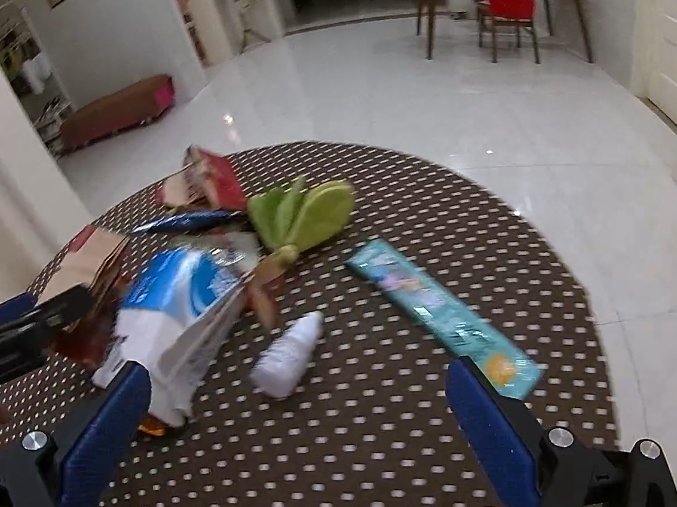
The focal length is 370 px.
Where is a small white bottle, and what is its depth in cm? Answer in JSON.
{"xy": [291, 347], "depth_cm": 20.0}
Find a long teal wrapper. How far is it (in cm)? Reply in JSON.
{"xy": [446, 312], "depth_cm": 20.5}
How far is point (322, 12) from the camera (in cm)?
427.8
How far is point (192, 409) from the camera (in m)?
0.208
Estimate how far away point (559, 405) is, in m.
0.149
